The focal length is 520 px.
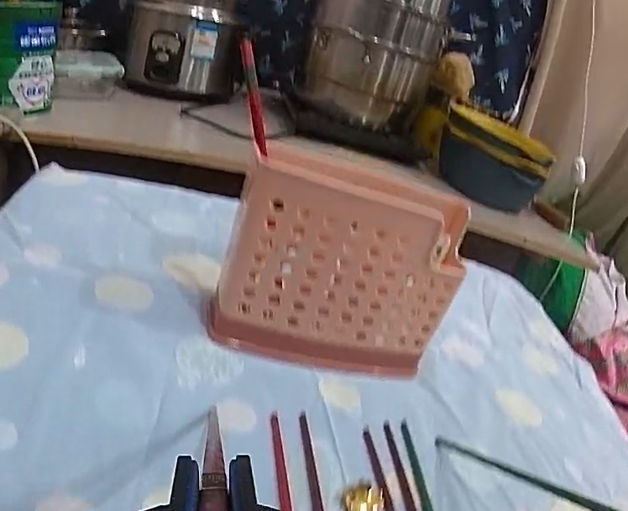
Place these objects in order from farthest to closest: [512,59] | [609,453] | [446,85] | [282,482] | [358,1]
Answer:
[512,59] → [446,85] → [358,1] → [609,453] → [282,482]

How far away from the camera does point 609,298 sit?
106.9cm

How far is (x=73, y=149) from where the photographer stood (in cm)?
69.6

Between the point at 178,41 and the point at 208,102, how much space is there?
14.7 cm

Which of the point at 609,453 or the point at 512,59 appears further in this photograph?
the point at 512,59

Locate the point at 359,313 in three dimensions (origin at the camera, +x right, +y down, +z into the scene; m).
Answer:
(0.035, 0.043, 0.388)

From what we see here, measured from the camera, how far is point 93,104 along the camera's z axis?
2.725ft

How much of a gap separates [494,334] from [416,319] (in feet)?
0.655

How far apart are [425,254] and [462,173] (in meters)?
0.638

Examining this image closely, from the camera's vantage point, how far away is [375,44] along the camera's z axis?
879 mm

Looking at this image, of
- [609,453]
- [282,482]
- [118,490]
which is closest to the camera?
[118,490]

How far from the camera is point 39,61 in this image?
0.667 m

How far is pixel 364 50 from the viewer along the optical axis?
2.918 ft

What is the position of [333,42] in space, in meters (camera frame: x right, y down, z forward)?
(0.049, -0.392, 0.900)

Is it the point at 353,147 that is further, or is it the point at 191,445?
the point at 353,147

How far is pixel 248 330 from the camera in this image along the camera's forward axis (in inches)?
15.13

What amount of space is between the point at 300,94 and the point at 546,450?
31.57 inches

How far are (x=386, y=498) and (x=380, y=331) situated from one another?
13.7 cm

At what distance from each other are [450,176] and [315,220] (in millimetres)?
706

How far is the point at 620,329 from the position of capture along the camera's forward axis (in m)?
1.016

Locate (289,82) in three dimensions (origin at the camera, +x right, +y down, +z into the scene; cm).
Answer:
(-5.0, -44.9, 129.3)

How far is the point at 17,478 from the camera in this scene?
8.82 inches
